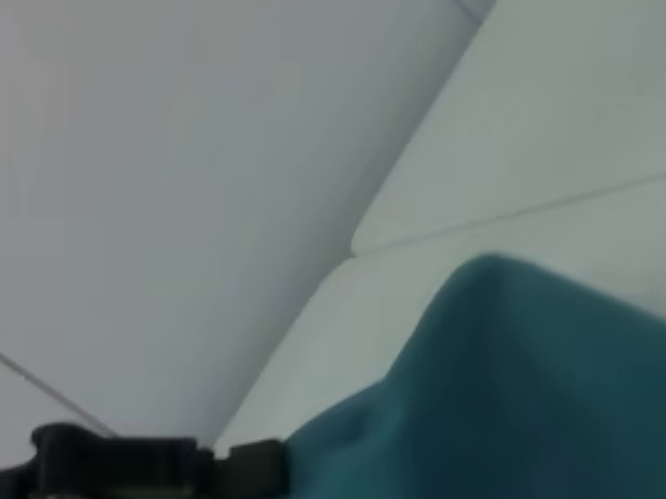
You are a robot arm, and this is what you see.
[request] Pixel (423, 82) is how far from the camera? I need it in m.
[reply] 1.068 m.
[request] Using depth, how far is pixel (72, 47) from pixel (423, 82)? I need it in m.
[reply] 0.251 m.
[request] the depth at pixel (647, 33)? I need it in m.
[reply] 0.800 m.
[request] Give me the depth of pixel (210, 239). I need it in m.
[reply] 0.992 m.
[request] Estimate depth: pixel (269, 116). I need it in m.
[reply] 1.014 m.
